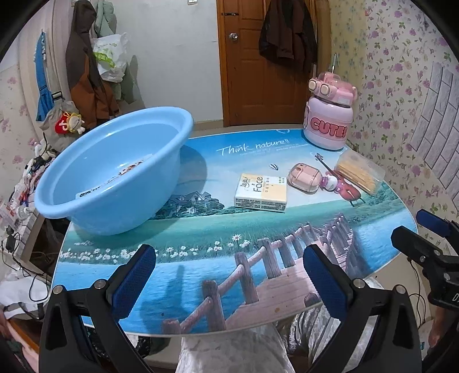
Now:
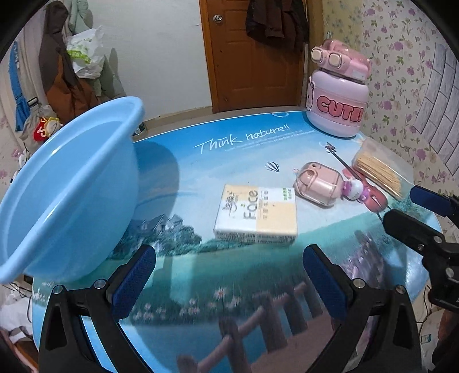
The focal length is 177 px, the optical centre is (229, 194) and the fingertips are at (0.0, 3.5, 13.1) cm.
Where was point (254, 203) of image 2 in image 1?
[260, 184]
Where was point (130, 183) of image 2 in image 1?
[174, 172]
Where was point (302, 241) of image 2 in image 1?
[290, 211]
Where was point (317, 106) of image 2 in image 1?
[311, 125]
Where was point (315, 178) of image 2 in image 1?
[301, 172]
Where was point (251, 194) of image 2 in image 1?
[258, 178]
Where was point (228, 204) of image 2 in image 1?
[243, 183]
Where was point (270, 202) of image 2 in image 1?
[270, 184]
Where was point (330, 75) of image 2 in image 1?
[321, 101]
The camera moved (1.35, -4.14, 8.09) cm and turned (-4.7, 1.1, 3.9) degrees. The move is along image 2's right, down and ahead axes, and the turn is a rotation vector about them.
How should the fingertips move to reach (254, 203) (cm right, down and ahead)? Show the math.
Match in image 1: (260, 184)
Lens distortion: small
With the camera's turn undone = (260, 184) rotated by (4.7, -1.1, -3.9) degrees = (256, 167)
Disparity in y = 167 - 203 = -36 px
Pixels from centre = 167 - 194 = -27 px
Depth = (focal length · move down - pixels from centre · move ahead) / disparity = (177 · (-4.14) - (-27) · 8.09) / (-36) = (-732.78 - (-218.43)) / (-36) = -514.35 / (-36) = 14.3 cm
Right of the camera = (x - centre x) · depth / focal length = (254 - 229) · 14.3 / 177 = 2.0 cm
Down from the camera = (y - centre y) · depth / focal length = (203 - 194) · 14.3 / 177 = 0.7 cm
From the fingertips = (right, down, depth) - fingertips = (2.0, 0.7, 14.3) - (0.0, 3.5, 13.1) = (2.0, -2.8, 1.2) cm
Between the fingers? no
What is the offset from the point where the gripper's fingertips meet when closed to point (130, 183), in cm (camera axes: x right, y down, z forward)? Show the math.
Match in image 1: (174, 172)
Lens distortion: too large to triangulate
Depth ≈ 14.1 cm
Right of the camera ≈ -8.8 cm
Down from the camera ≈ -1.0 cm
From the fingertips = (right, down, depth) - fingertips = (-8.8, -1.0, 14.1) - (0.0, 3.5, 13.1) = (-8.8, -4.5, 1.0) cm
Between the fingers? no
